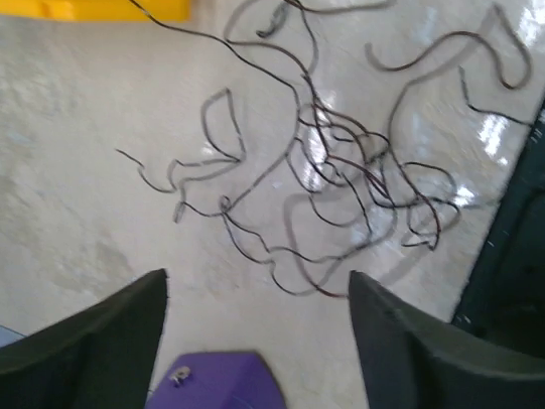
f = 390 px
Of the surface at (201, 79) and the surface at (82, 130), nearest the camera position is the surface at (201, 79).
Checking the surface at (251, 242) against the surface at (342, 82), the one with less depth is the surface at (342, 82).
The surface at (251, 242) lies at a distance from the surface at (342, 82) of about 14 centimetres.
Between the surface at (286, 210) and the surface at (201, 279), the one more in the foreground is the surface at (286, 210).
